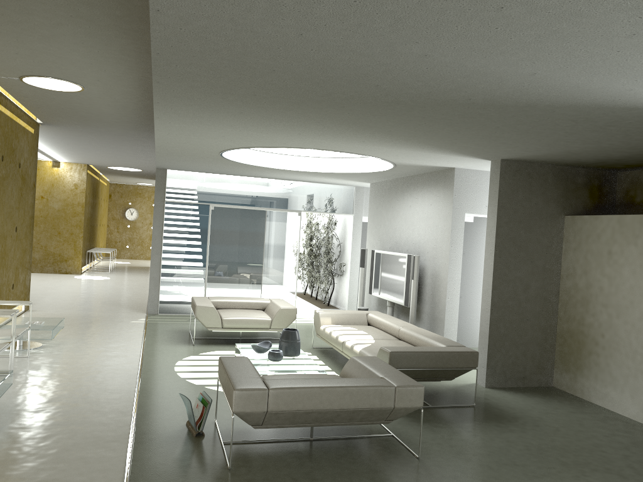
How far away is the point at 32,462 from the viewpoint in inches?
150

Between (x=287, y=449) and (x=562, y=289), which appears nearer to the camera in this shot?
(x=287, y=449)

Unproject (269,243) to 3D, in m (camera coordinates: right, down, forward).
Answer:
(-1.01, 0.06, 10.85)

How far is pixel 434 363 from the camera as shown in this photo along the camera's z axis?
5.64 m

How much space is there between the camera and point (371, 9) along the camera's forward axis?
96.8 inches

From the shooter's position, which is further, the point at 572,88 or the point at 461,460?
the point at 461,460

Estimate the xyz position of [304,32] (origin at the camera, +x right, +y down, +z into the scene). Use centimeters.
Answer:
(-9, -105, 280)

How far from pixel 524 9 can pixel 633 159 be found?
4.36 metres

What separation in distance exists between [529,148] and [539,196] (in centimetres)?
119

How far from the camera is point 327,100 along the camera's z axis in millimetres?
4188

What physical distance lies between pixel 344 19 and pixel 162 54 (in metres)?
1.27

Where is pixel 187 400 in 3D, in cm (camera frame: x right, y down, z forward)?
(-109, 130, 453)

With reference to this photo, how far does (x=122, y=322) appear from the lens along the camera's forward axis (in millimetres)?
9231

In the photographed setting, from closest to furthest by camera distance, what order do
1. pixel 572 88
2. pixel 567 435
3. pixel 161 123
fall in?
pixel 572 88 < pixel 567 435 < pixel 161 123

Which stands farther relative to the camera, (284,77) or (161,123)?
(161,123)

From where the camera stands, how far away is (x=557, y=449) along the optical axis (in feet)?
15.4

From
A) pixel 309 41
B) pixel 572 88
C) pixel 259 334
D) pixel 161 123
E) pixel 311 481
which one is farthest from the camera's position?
pixel 259 334

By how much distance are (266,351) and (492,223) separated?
10.2ft

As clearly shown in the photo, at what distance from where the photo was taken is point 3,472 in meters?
3.65

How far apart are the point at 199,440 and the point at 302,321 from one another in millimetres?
6263

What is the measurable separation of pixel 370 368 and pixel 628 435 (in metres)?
2.58

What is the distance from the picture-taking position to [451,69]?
10.7 feet

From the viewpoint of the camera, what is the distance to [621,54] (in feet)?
9.28
